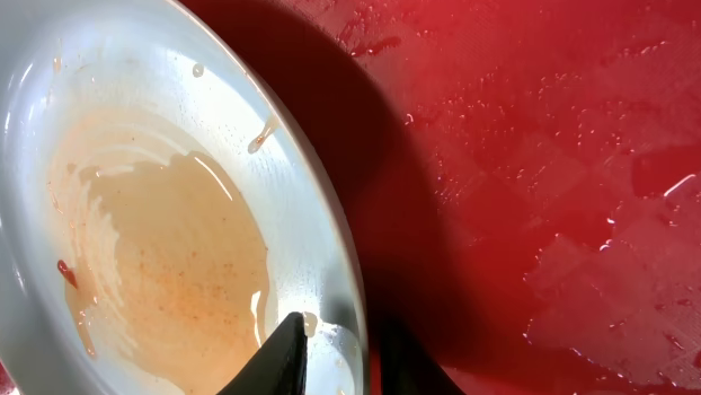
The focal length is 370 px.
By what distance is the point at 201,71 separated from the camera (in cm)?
9.4

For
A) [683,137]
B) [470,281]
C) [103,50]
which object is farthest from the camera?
[103,50]

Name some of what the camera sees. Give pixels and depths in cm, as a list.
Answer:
- plate (156, 219): 11.8 cm
- tray (528, 163): 7.4 cm

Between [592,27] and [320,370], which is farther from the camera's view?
[320,370]

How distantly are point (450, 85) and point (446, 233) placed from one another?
0.107 ft

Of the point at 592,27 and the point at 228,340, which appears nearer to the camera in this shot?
the point at 592,27

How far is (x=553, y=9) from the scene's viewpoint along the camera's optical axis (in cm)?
6.7

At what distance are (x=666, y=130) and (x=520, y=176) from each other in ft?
0.081

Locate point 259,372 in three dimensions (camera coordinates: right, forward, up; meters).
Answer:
(-0.016, 0.062, -0.030)

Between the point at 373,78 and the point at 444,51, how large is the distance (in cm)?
1.6

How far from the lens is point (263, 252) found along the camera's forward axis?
0.333 feet

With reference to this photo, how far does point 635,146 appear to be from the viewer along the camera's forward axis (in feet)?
0.219

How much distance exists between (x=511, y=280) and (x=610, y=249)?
0.020m

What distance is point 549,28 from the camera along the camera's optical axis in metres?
0.068

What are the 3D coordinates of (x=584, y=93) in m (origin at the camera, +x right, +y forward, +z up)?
(0.043, 0.068, 0.019)

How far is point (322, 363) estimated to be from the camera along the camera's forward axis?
9.9cm

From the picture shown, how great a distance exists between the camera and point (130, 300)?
0.135 metres

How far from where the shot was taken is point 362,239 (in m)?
0.093
